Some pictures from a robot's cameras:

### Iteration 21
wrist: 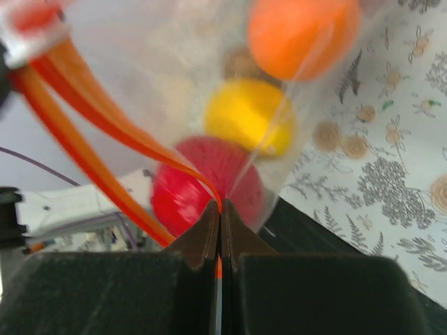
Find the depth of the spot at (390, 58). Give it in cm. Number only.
28.0
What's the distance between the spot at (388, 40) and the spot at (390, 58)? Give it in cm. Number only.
1.8
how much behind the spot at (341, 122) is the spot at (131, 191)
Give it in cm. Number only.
11.9

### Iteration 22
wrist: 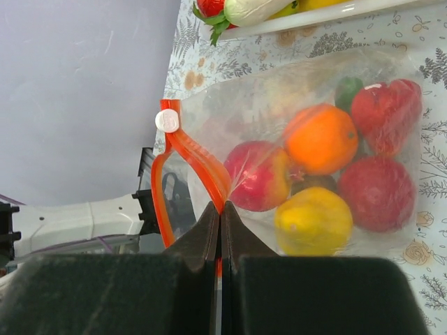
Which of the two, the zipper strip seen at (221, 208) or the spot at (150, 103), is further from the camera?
spot at (150, 103)

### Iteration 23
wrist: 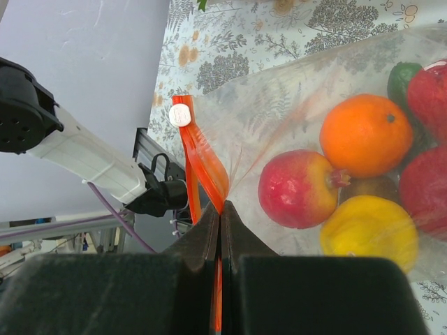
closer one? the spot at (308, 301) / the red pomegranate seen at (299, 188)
spot at (308, 301)
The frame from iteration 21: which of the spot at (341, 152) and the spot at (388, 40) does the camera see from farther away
spot at (341, 152)
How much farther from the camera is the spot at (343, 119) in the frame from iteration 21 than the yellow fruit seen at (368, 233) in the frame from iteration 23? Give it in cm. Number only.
11.6
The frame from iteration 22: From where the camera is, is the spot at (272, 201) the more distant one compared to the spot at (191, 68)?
No
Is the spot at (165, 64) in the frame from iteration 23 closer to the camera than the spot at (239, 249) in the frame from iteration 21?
No
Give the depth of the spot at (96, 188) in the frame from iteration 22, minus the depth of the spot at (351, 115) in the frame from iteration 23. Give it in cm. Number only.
56.0
